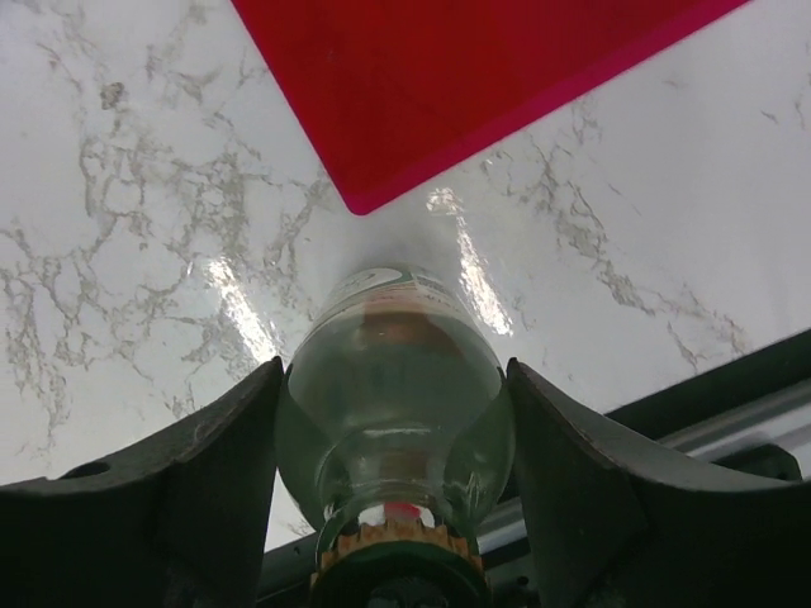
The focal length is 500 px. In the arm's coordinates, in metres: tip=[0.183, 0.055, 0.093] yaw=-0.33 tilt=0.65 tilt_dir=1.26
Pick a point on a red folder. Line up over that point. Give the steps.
Red folder: at (445, 76)
Spot straight below the gripper: (397, 374)
Error right in the image ≈ 0.019 m
Error up in the image ≈ 0.102 m
Image right, in the arm's axes = (cos(yaw), sin(yaw)) = (cos(-0.33), sin(-0.33)) = (0.946, -0.324)
Image up, in the arm's axes = (-sin(yaw), cos(yaw)) = (0.324, 0.946)
Move = error right × image right + error up × image up = 0.019 × (0.946, -0.324) + 0.102 × (0.324, 0.946) = (0.051, 0.090) m
New position = tip + move = (0.183, 0.055) + (0.051, 0.090) = (0.234, 0.145) m
Distance to move = √(0.051² + 0.090²) = 0.103 m
Already lined up (within 0.02 m)? 0.103 ≥ 0.02, so no
